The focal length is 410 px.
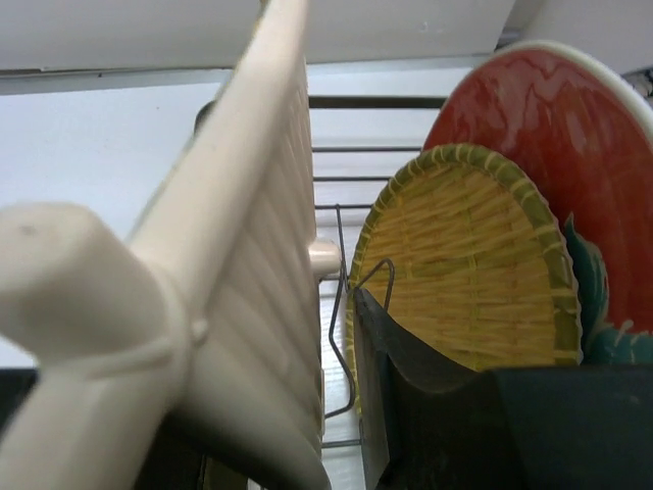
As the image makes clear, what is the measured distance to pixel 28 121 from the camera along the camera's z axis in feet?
1.178

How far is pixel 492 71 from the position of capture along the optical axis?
16.9 cm

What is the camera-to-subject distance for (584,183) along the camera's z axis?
0.125m

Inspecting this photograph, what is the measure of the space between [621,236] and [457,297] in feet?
0.304

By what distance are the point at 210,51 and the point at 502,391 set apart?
469mm

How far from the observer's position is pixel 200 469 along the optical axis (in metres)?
0.066

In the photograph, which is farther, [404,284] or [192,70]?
[192,70]

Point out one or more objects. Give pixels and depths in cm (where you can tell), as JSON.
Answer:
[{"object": "cream plate", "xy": [255, 204]}, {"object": "red plate", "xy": [551, 133], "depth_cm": 13.7}, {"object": "round woven plate", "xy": [464, 254], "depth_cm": 19.3}]

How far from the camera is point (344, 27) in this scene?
1.412 feet

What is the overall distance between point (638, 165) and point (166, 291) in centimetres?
11.3

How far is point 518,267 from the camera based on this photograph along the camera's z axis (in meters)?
0.155

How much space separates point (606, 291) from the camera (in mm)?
121

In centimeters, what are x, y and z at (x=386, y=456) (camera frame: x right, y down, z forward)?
(0.9, 3.3, 6.4)

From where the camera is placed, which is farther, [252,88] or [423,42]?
[423,42]

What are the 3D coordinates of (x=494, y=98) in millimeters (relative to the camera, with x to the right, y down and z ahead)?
(70, -63, 170)

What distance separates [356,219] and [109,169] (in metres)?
0.215

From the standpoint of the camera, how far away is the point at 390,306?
23.7cm

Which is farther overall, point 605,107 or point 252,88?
point 605,107
